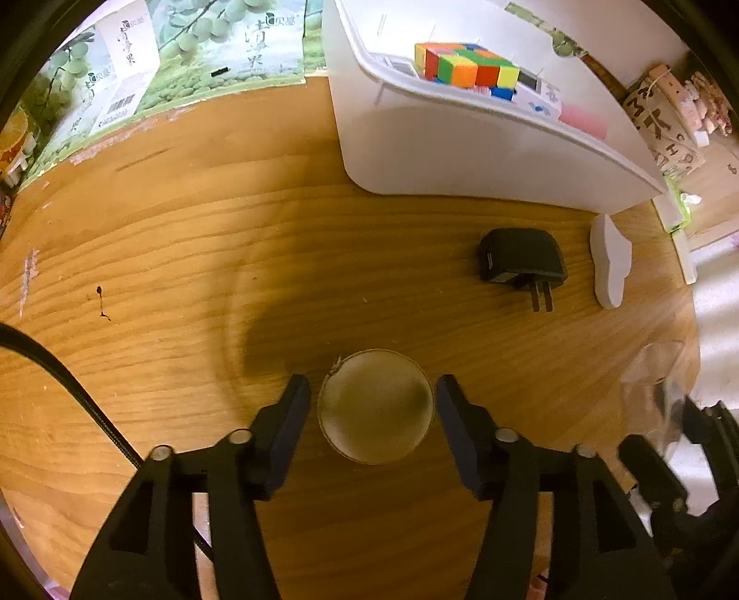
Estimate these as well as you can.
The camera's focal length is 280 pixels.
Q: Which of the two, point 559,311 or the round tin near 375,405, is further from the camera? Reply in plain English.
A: Of point 559,311 and the round tin near 375,405, the one with the larger depth is point 559,311.
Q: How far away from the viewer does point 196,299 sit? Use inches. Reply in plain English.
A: The estimated depth of point 196,299 from the camera is 4.9 inches.
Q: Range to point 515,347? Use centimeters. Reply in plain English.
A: Point 515,347 lies at roughly 15.7 centimeters from the camera.
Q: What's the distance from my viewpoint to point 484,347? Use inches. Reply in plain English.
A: The z-distance from the camera to point 484,347 is 6.0 inches.
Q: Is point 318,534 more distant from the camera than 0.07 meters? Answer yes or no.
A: Yes.
